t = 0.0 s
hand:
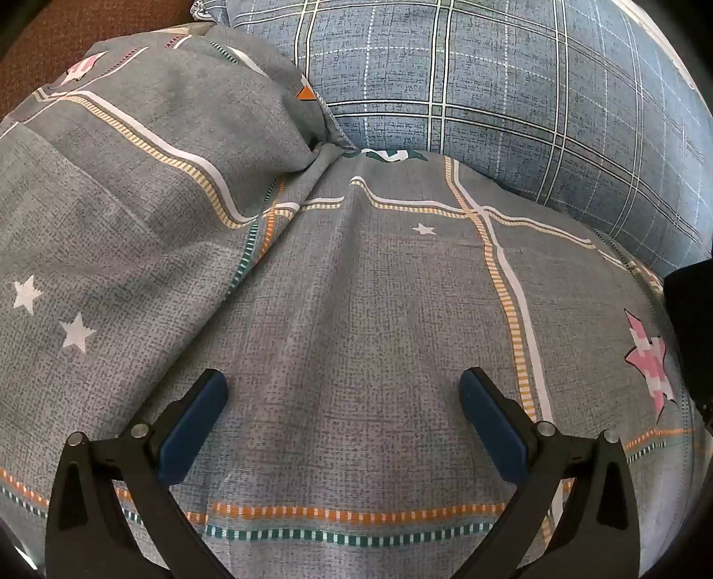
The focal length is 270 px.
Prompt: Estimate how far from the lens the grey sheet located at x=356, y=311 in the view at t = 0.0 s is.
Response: About 136 millimeters from the camera.

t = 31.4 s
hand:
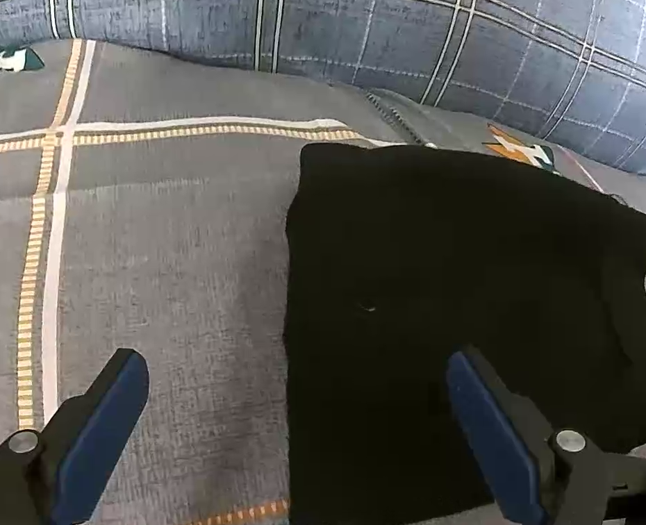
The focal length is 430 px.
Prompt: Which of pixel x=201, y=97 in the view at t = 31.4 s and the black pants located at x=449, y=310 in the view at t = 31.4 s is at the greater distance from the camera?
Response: The farther one is pixel x=201, y=97 in the view at t = 31.4 s.

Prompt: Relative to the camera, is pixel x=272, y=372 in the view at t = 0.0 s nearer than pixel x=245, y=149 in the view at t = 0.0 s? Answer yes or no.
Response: yes

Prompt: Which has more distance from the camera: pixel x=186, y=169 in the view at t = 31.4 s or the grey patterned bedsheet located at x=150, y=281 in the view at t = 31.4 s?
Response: The farther one is pixel x=186, y=169 in the view at t = 31.4 s.

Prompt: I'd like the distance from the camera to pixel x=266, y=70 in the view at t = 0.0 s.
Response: Maybe 196 millimeters.

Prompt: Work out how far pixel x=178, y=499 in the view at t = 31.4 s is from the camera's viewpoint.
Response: Maybe 123 millimeters.

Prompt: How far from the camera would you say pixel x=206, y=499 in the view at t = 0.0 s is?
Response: It's 74 millimeters away.

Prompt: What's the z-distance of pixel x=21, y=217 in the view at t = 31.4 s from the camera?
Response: I'd say 163 millimeters.

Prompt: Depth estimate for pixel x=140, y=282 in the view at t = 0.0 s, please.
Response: Maybe 102 millimeters.

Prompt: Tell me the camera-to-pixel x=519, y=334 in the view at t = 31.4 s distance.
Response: Estimated at 149 millimeters.

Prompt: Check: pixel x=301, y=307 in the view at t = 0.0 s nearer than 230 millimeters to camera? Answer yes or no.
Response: yes

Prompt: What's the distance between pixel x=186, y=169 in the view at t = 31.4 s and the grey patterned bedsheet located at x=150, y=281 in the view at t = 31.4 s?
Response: approx 70 millimeters

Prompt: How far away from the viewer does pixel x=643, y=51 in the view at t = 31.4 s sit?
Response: Roughly 337 millimeters.

